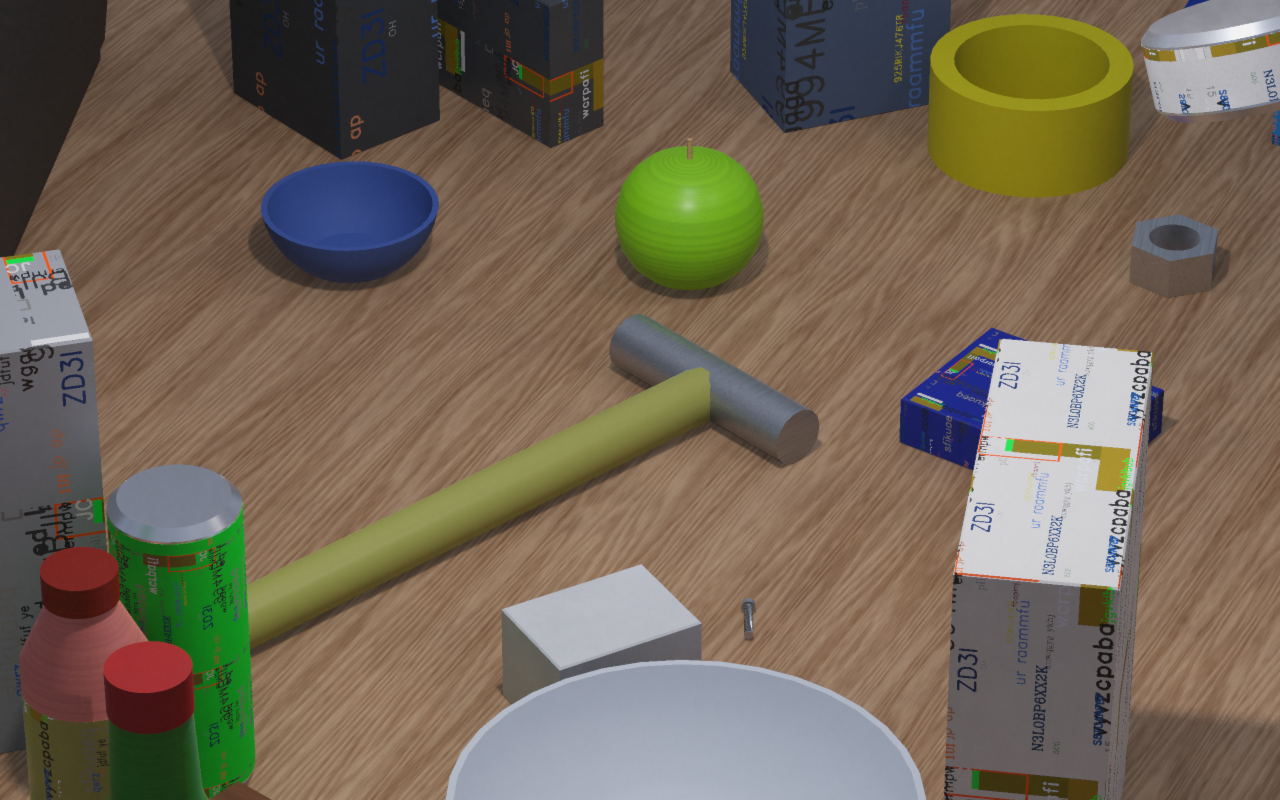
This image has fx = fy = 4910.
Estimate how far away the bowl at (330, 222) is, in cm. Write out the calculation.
Physical size ≈ 8.2 cm
Edges: (264, 222), (434, 222)
Size in pixels = 434 - 264 = 170 px
Depth = focal length · physical size / size in pixels = 4910 · 8.2 / 170 = 236.8 cm
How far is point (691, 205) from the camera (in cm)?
226.7
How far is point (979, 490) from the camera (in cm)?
180.9
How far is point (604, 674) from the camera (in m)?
1.97
